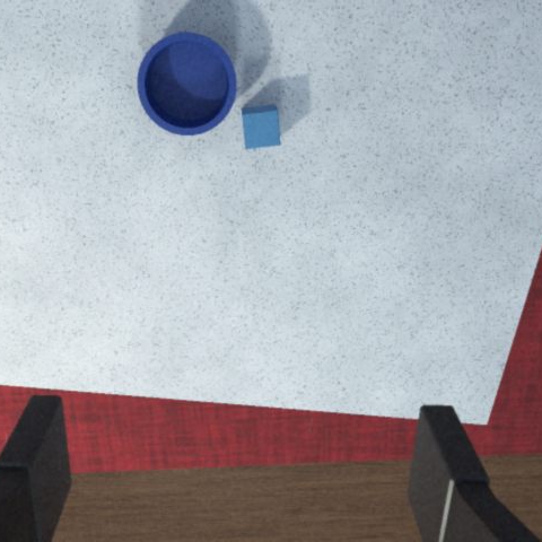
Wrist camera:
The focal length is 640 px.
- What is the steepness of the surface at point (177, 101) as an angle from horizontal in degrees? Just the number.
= 0
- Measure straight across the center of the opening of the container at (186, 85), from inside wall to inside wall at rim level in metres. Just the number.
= 0.052
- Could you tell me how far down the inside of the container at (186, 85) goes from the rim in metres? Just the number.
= 0.018
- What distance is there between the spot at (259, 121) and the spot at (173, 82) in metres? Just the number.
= 0.061
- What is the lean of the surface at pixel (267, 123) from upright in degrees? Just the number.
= 90
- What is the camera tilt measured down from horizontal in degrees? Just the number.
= 66
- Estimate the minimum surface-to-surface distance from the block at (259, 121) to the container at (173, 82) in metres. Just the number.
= 0.008
